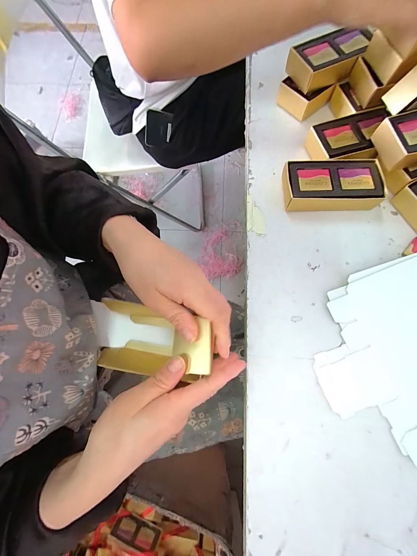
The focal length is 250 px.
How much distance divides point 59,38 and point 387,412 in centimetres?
259.9

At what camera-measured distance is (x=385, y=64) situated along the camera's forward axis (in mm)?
306

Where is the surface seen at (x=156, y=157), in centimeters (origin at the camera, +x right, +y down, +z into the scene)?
(-14.2, -33.1, 68.2)

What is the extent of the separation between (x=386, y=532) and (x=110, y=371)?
32.2cm

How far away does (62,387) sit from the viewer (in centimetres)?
23.8

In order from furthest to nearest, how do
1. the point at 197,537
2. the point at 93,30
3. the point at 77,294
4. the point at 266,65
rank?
the point at 93,30 → the point at 197,537 → the point at 266,65 → the point at 77,294

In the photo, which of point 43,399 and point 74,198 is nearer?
point 43,399

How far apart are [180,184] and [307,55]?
92.5 cm

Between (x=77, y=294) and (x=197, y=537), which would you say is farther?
(x=197, y=537)

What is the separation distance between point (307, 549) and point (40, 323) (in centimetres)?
31.6

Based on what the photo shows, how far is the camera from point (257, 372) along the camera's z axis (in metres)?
0.270

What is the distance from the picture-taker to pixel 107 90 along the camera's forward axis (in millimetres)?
613

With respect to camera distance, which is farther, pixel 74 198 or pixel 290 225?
pixel 290 225

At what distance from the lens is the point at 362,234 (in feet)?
1.041

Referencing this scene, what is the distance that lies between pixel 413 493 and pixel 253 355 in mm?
190

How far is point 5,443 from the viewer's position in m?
0.191

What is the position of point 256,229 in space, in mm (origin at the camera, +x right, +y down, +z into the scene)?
(62, -62, 321)

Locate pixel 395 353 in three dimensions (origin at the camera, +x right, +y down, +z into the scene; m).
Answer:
(0.204, 0.083, 0.270)

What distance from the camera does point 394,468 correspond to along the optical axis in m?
0.240

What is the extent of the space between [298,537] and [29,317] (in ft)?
1.030

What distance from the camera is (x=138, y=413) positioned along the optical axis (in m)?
0.197

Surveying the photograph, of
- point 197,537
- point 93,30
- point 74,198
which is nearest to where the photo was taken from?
point 74,198

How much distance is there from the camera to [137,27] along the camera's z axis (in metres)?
0.281
